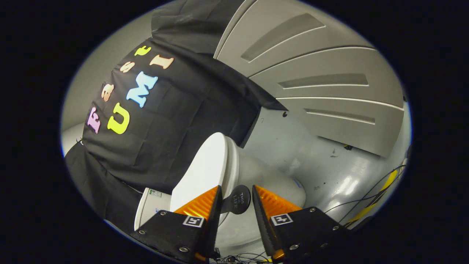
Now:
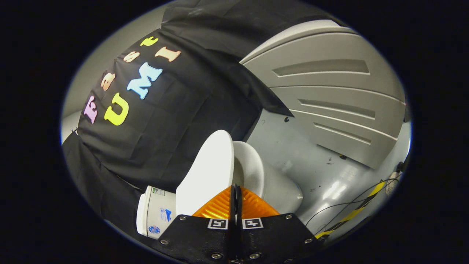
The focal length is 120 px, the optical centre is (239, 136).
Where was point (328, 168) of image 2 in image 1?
[332, 162]
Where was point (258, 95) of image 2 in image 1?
[254, 93]
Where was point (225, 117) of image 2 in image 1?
[222, 118]
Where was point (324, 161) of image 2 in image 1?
[327, 154]
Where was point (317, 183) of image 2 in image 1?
[322, 180]
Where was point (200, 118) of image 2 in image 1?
[199, 121]
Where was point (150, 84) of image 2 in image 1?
[147, 92]
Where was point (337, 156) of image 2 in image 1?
[342, 146]
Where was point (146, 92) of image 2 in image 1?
[144, 100]
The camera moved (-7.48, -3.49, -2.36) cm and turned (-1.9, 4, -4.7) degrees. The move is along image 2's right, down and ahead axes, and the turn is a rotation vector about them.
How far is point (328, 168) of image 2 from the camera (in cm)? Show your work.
In image 1: (332, 162)
Lens distortion: too large to triangulate
Depth by eye ≈ 46.9 cm
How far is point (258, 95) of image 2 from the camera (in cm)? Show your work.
In image 1: (254, 93)
Lens distortion: too large to triangulate
Depth by eye ≈ 110.5 cm
